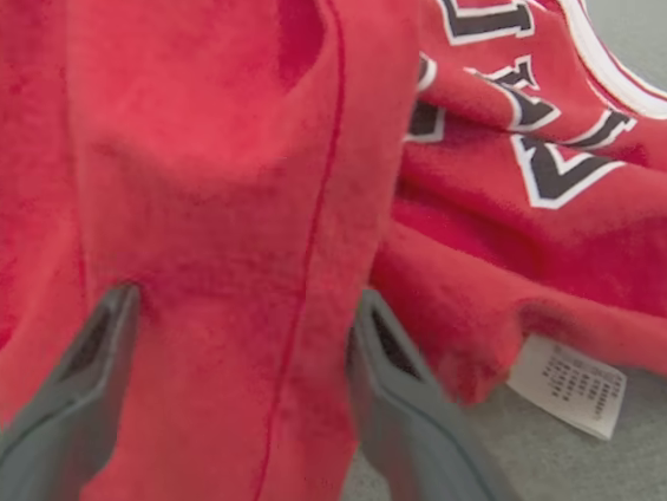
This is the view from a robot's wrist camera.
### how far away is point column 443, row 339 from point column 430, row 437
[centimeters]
4.8 cm

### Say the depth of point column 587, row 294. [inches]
6.7 in

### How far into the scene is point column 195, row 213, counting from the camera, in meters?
0.088 m

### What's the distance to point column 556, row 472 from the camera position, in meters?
0.148 m

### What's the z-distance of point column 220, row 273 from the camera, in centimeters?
9.3 cm

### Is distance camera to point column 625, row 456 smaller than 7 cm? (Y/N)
N

